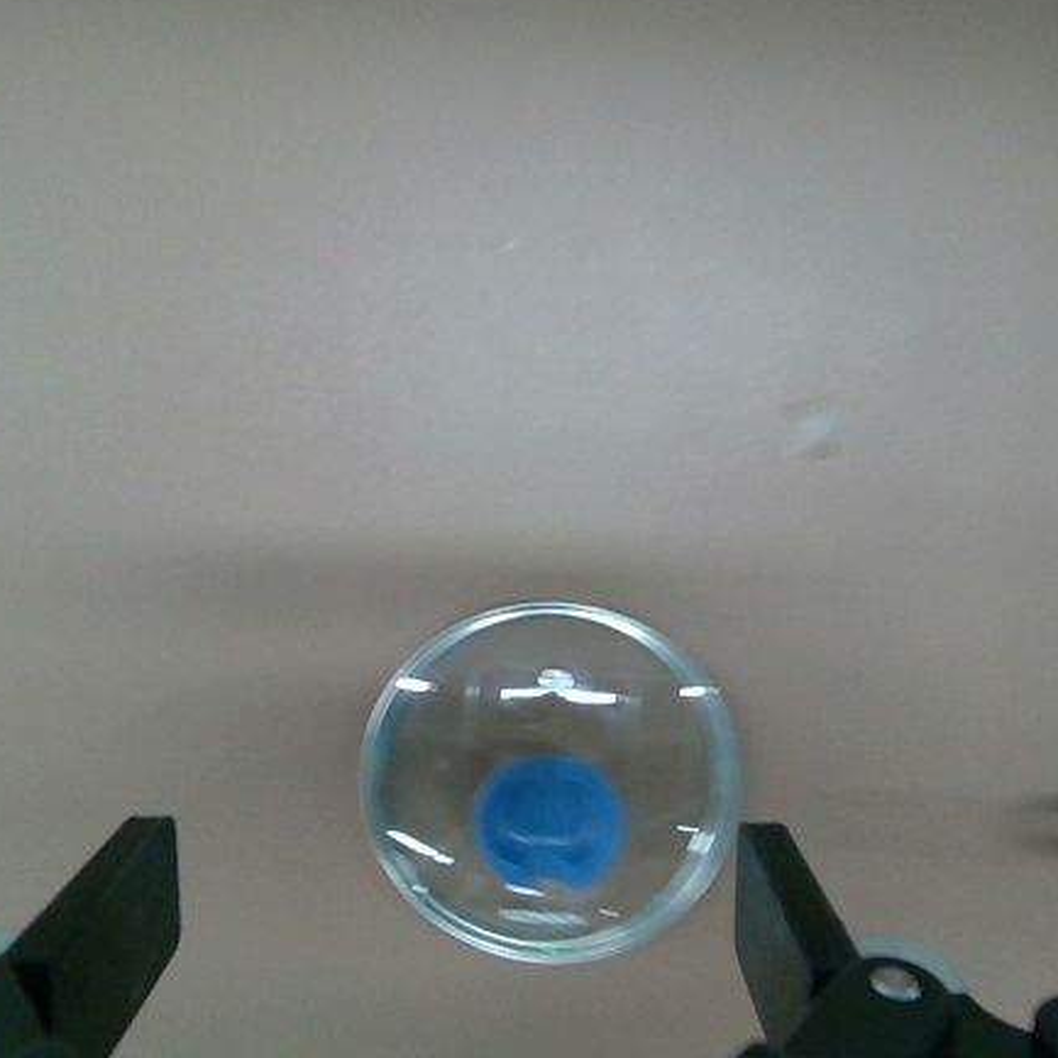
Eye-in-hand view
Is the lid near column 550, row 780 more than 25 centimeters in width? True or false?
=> False
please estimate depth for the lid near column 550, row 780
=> It's roughly 0.416 meters from the lens.
